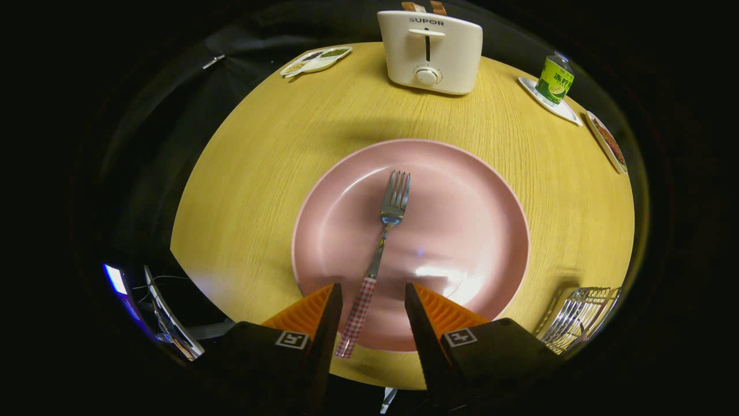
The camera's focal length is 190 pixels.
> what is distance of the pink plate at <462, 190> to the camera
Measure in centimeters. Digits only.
16.1
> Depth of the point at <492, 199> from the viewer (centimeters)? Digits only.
15.0
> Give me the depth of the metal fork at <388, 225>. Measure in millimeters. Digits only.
161
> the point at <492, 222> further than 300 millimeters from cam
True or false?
false
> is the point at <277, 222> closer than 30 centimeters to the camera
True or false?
true
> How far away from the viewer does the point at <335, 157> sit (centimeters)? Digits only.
19.8
